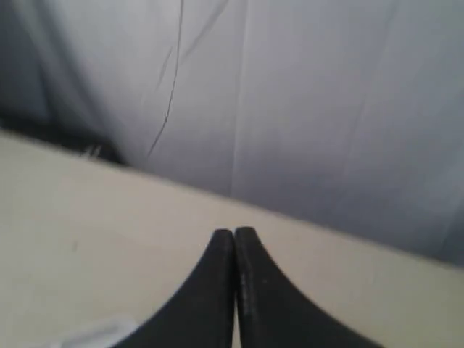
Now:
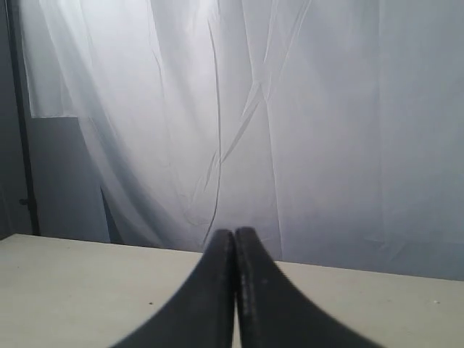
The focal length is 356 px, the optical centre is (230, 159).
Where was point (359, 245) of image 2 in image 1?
[314, 186]
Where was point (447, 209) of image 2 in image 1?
[415, 171]
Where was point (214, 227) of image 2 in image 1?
[164, 139]
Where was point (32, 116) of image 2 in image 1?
out of view
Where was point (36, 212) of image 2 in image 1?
out of view
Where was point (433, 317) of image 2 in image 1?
[371, 295]
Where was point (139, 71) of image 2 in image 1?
out of view
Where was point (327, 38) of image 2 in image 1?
out of view
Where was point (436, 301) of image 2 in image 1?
[377, 274]
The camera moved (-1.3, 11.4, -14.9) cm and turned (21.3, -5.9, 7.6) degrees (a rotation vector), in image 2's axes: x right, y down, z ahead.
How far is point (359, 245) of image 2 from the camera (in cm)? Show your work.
Match in image 1: (314, 186)
Lens distortion: small
With the camera's turn undone = (314, 186) rotated by (-21.3, 5.9, -7.6) degrees = (378, 317)
Shift in y = 317 - 245 = 72 px
Pixels from centre = 317 - 159 = 158 px
Depth = (focal length * move down - pixels from centre * move ahead) / shift = (356 * 11.4 - 158 * (-14.9)) / 72 = (4058.4 - (-2354.2)) / 72 = 6412.6 / 72 = 89.1 cm
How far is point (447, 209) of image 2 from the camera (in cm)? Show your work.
Match in image 1: (415, 171)
Lens distortion: small
With the camera's turn undone = (415, 171) rotated by (-21.3, 5.9, -7.6) degrees = (491, 285)
Shift in y = 285 - 209 = 76 px
Pixels from centre = 285 - 159 = 126 px
Depth = (focal length * move down - pixels from centre * move ahead) / shift = (356 * 11.4 - 126 * (-14.9)) / 76 = (4058.4 - (-1877.4)) / 76 = 5935.8 / 76 = 78.1 cm
